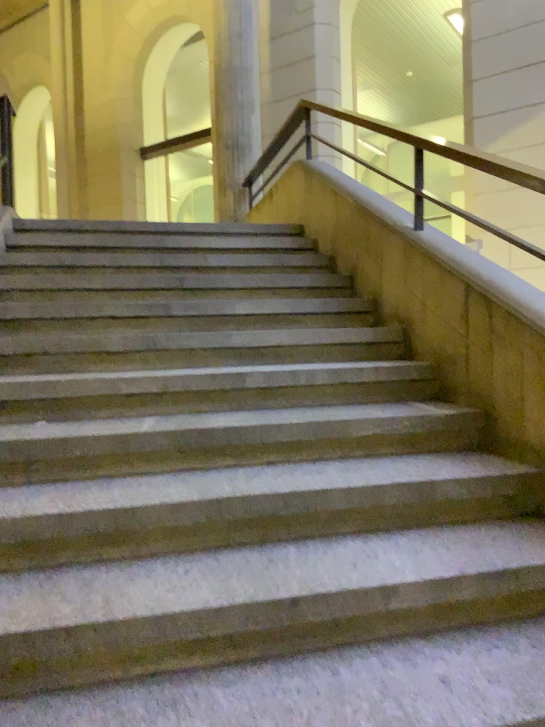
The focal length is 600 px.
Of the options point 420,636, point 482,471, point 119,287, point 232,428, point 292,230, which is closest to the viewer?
point 420,636

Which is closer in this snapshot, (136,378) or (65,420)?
(65,420)

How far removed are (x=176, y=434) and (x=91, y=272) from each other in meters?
1.54

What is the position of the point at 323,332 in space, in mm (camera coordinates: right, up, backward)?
(244, 108, -2807)

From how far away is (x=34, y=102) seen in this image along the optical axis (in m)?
4.09

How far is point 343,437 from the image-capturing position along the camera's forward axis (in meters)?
2.14

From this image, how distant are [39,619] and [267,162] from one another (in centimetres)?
430

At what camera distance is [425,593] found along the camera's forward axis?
1.52m

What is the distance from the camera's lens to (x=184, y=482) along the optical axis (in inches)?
67.3

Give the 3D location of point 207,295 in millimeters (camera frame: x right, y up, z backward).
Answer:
(-330, 310, -3102)

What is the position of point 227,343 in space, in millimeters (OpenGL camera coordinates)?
(-194, 52, -2648)

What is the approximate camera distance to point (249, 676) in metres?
1.31

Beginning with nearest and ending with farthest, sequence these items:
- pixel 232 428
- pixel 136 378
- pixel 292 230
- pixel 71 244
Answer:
pixel 232 428, pixel 136 378, pixel 71 244, pixel 292 230

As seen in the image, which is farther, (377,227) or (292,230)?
(292,230)

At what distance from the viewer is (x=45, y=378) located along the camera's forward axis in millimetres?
2240

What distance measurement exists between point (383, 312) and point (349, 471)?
4.48 feet

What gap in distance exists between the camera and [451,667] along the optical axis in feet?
4.34

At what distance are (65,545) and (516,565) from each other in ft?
3.84

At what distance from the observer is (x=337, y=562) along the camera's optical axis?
1.55 m

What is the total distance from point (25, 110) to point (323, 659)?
4.03m

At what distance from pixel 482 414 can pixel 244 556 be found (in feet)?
3.64

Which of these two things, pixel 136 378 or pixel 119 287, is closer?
pixel 136 378

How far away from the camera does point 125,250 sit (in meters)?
3.61
